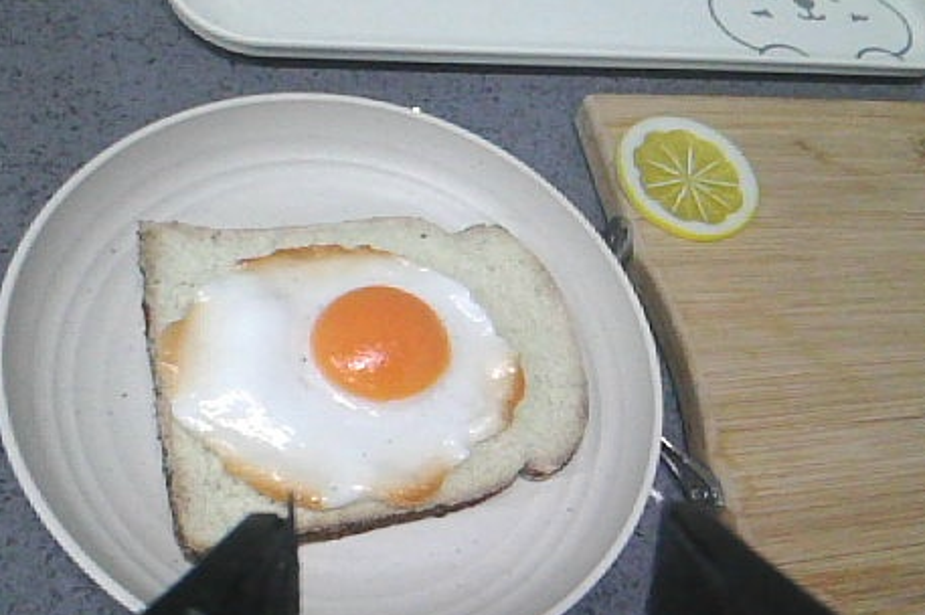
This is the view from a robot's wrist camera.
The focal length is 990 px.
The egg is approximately 8.8 cm in width.
